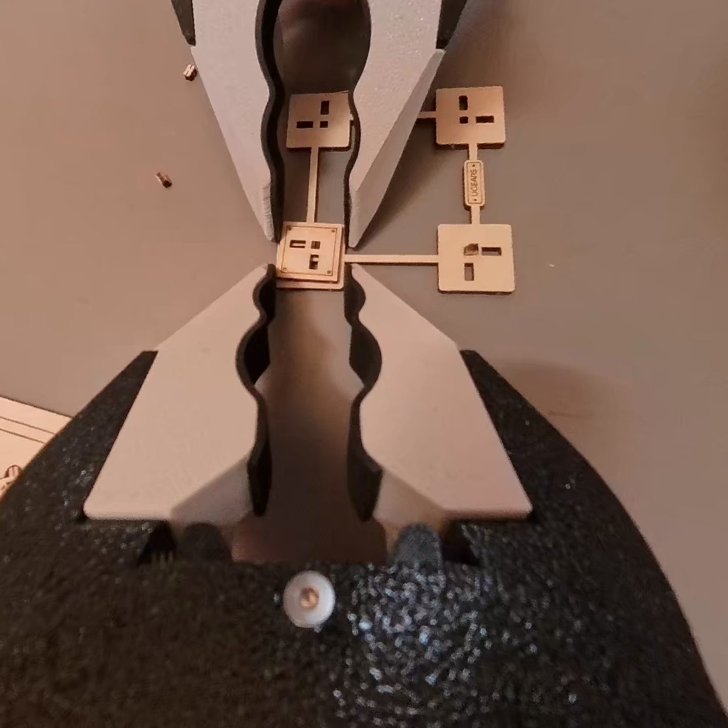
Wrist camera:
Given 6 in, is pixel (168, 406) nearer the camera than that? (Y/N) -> Y
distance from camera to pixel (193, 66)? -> 159 mm
